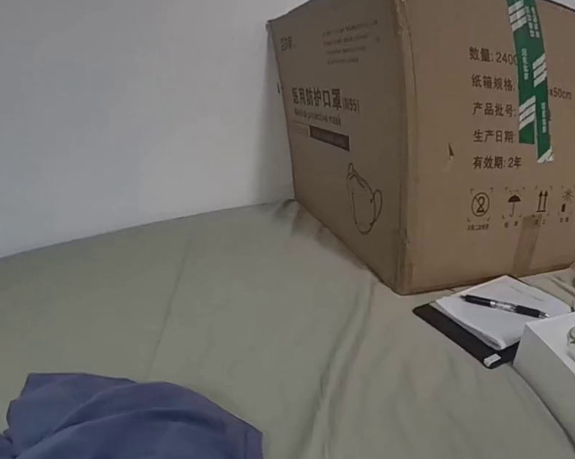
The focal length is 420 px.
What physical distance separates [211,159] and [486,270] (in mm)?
741

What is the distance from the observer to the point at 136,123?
1042 millimetres

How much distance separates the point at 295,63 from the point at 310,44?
0.403 feet

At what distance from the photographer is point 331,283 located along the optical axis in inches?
28.39

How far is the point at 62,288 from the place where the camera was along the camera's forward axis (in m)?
0.747

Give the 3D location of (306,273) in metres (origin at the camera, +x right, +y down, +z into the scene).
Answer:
(0.035, 0.077, 0.755)

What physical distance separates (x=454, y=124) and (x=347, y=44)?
0.753 ft

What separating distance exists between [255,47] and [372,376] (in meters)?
0.907

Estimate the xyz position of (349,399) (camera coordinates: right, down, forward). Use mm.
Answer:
(78, 185, 451)

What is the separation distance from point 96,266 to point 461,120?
0.757 m

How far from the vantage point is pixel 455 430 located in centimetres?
40.5

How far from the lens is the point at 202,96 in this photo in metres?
1.079

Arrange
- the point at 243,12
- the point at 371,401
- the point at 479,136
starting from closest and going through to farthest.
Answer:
1. the point at 371,401
2. the point at 479,136
3. the point at 243,12

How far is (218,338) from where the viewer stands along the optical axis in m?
0.566

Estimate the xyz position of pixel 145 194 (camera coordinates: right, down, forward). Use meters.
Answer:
(-0.380, -0.103, 1.103)

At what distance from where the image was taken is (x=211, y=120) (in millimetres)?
1106

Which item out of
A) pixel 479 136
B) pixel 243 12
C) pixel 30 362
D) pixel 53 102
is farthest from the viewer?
pixel 243 12

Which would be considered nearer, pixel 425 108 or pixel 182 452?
pixel 182 452

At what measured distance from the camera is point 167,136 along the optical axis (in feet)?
3.535

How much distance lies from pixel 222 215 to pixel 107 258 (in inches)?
13.28

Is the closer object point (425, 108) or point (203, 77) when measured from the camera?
point (425, 108)

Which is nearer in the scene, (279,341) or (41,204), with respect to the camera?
(279,341)

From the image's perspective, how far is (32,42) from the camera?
88.4 centimetres
